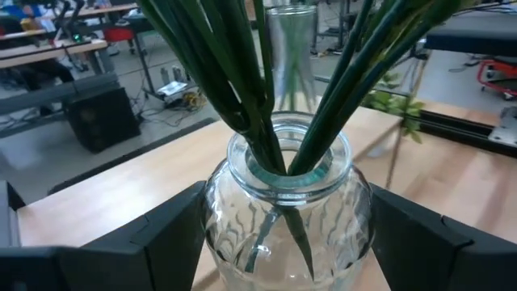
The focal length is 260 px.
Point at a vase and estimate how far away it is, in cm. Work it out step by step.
Pixel: (259, 259)
Endpoints: (203, 212), (370, 212)
Size in pixels = 370 − 203 = 167 px
True size ≈ 5.6 cm
Distance = focal length × true size ÷ size in pixels = 260 × 5.6 ÷ 167 = 8.7 cm
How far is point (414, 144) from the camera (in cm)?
54.6
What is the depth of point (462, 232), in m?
0.065
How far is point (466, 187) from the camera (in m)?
0.429
